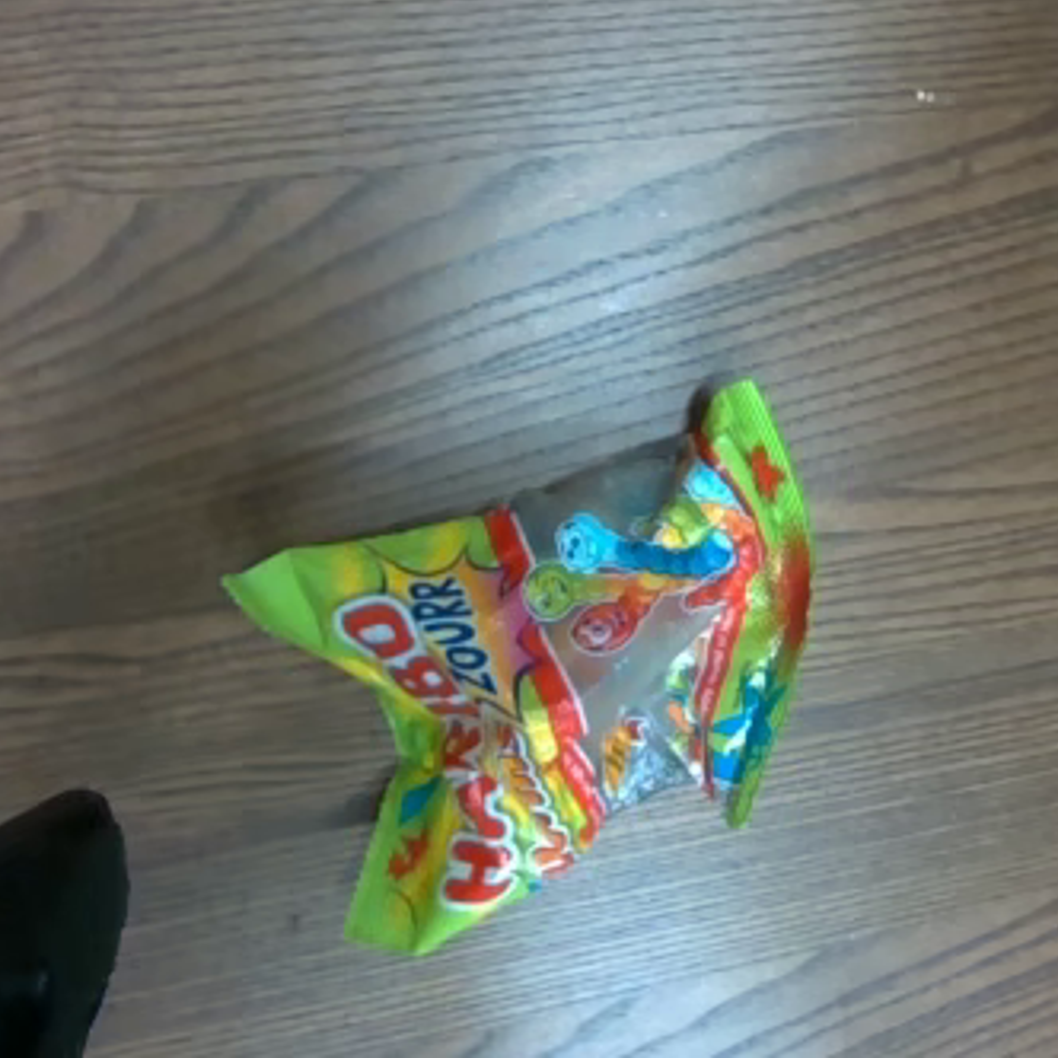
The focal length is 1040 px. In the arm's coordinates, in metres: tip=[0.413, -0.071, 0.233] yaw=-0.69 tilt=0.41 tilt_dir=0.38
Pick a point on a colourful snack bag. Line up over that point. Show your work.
Colourful snack bag: pixel (568, 629)
Where the gripper would land: (507, 533)
Error right in the image ≈ 0.015 m
Error up in the image ≈ -0.025 m
Image right, in the arm's axes = (cos(yaw), sin(yaw)) = (cos(-0.69), sin(-0.69)) = (0.771, -0.637)
Image up, in the arm's axes = (-sin(yaw), cos(yaw)) = (0.637, 0.771)
Move = error right * image right + error up * image up = 0.015 * (0.771, -0.637) + (-0.025) * (0.637, 0.771) = (-0.004, -0.029) m
Goal = tip + move = (0.413, -0.071) + (-0.004, -0.029) = (0.409, -0.100) m
Distance to move = sqrt((-0.004)^2 + (-0.029)^2) = 0.029 m
Already lined up (within 0.02 m)? 0.029 >= 0.02, so no
